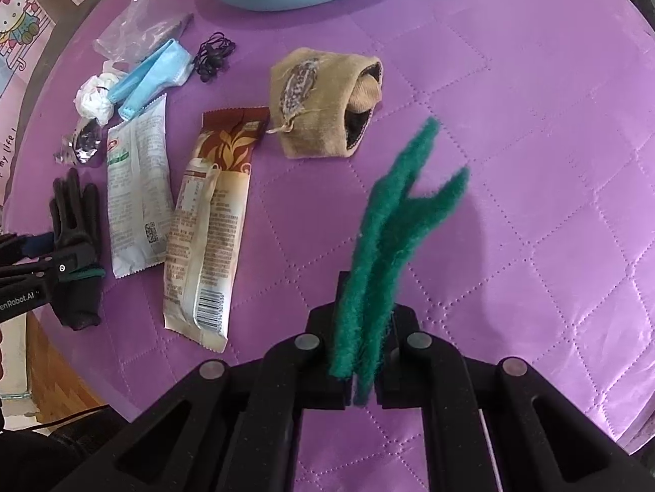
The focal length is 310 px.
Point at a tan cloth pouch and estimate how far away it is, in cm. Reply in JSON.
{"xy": [323, 95], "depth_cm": 15.9}
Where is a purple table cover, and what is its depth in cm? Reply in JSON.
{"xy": [585, 254], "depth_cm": 14.8}
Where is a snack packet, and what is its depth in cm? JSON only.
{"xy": [211, 202], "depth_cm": 17.7}
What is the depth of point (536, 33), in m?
0.200
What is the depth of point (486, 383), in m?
0.064
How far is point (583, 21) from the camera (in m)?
0.200
